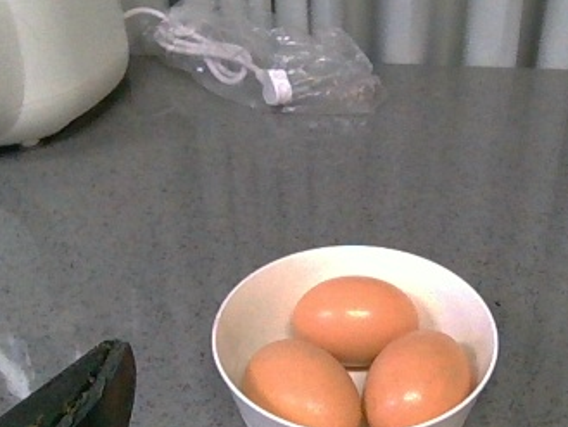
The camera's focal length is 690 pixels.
Q: The egg near (420, 376) sideways from the fingers: how far? Roughly is fine. Answer in a sentence.
A: I'd say 20 mm right.
Q: What is the separation between the fingertips and the round white bowl near (254, 315)? Roughly is fine. Tell me briefly.
A: Approximately 223 mm.
Q: how far forward must the claw go to be level with the egg near (420, 376)
Roughly is fine. Tell me briefly.
A: 123 mm from the fingertips.
Q: Based on the wrist camera, what up or down move of the end effector aligns it with the egg near (420, 376)? Roughly is fine. Tell me briefly.
A: Around 118 mm down, I think.
